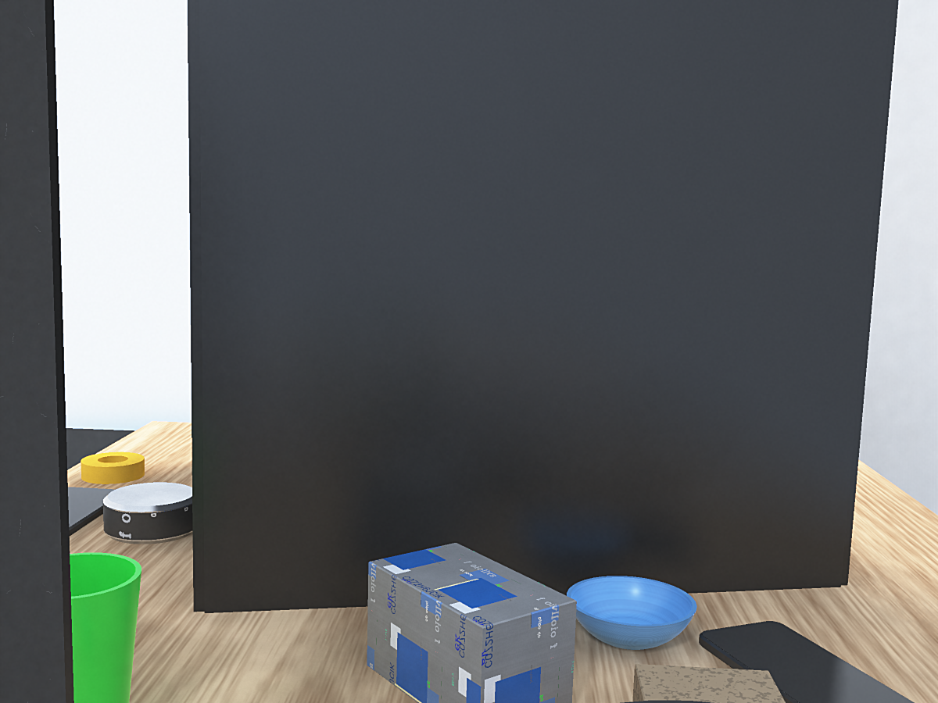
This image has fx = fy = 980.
Operator: The box @ (468, 629) is it farther from camera than the can @ (148, 513)?
1) No
2) Yes
Robot: 1) No
Operator: camera to the bowl @ (632, 608) distance pls
1) 739 millimetres
2) 342 millimetres
3) 159 millimetres
Robot: 1) 739 millimetres
Operator: Is it point (411, 255) or point (893, 122) that's farther from the camera?
1) point (411, 255)
2) point (893, 122)
Robot: 2) point (893, 122)
Operator: As seen in the photo, which lies farther from the camera: point (166, 438) or point (936, 494)?
1) point (166, 438)
2) point (936, 494)
Robot: 2) point (936, 494)
Operator: How far away does point (820, 541) sit from the point where this was shot?
1) 1352 millimetres
2) 486 millimetres
3) 2255 millimetres
4) 811 millimetres
Robot: 4) 811 millimetres
